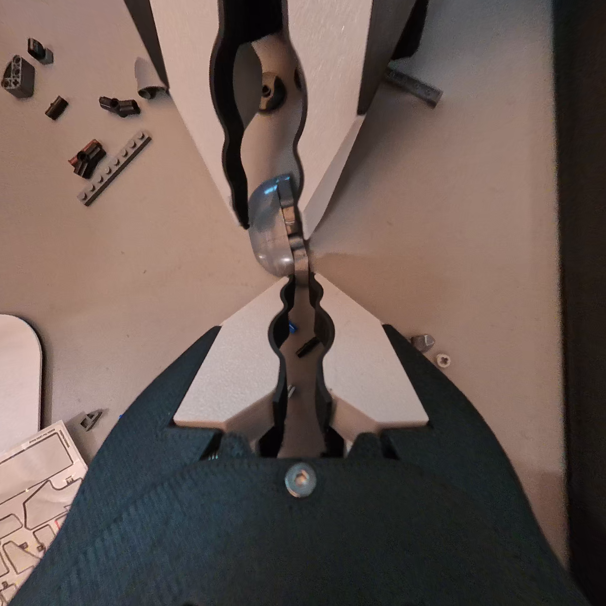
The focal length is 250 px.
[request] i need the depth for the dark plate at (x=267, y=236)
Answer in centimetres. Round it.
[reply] 15 cm
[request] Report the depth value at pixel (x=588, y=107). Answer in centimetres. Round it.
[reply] 13 cm
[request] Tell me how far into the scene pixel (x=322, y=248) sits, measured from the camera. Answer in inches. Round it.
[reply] 6 in
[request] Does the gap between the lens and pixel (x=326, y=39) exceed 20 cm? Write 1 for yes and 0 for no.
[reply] 0
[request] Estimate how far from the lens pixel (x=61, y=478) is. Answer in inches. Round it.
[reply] 6 in
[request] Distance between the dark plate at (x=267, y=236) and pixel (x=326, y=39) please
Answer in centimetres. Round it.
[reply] 9 cm
